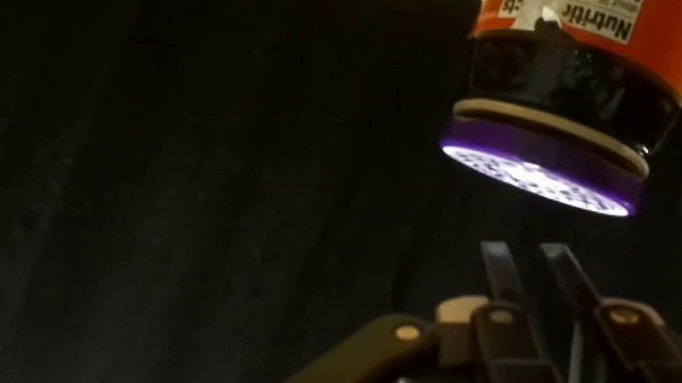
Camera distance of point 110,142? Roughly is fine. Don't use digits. Seventy-one centimetres.
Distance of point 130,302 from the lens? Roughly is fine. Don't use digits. Seventy centimetres.
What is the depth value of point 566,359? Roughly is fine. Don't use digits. Fourteen centimetres.
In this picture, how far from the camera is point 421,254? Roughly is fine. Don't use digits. Sixty-five centimetres.
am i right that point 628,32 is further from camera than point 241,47 Nope.
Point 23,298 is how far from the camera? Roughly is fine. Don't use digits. Seventy-two centimetres.
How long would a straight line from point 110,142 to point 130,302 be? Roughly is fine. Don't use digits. Seventeen centimetres.
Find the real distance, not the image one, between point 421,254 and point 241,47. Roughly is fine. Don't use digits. Twenty-eight centimetres.
